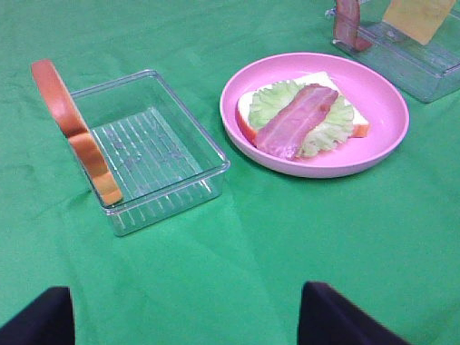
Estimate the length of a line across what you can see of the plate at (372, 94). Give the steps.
True span ≈ 20.8 cm
Opposite edges: (220, 115), (408, 115)
Span in the image = 408 - 220 = 188 px
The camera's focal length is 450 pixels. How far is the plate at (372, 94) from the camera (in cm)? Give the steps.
Depth = focal length * true span / span in the image = 450 * 20.8 / 188 = 49.8 cm
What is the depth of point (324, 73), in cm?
57.5
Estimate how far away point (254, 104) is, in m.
0.52
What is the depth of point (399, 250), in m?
0.42
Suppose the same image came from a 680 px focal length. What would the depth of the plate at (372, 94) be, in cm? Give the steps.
Depth = focal length * true span / span in the image = 680 * 20.8 / 188 = 75.2 cm
